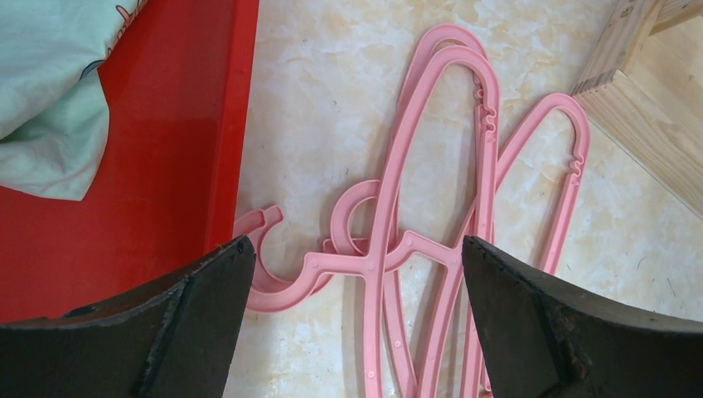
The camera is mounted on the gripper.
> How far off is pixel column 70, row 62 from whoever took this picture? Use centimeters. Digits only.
22.1
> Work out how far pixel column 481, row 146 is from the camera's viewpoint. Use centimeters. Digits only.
33.2
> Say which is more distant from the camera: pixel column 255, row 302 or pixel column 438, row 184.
pixel column 438, row 184
